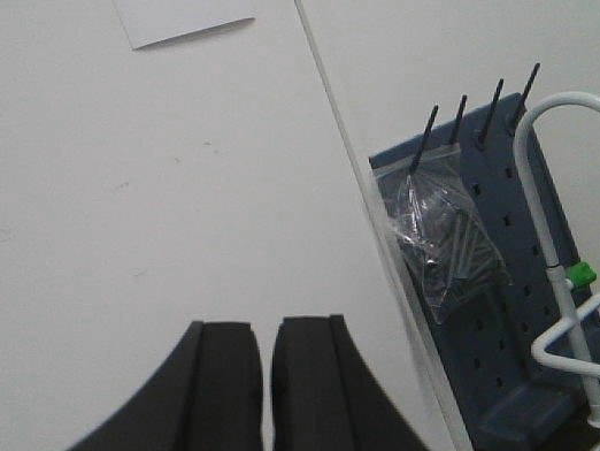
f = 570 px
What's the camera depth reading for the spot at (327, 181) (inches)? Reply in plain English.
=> Somewhere near 37 in.
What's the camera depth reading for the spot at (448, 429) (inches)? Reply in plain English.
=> Somewhere near 41 in.
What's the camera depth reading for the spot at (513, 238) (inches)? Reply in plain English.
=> Somewhere near 44 in.
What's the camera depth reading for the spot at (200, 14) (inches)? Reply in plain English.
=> Somewhere near 33 in.
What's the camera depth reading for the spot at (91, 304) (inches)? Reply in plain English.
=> Somewhere near 28 in.
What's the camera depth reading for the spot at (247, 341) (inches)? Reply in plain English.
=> Somewhere near 4 in.
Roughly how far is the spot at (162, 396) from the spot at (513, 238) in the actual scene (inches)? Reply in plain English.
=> They're about 44 in apart.
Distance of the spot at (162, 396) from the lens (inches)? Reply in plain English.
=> The spot at (162, 396) sits about 3 in away.
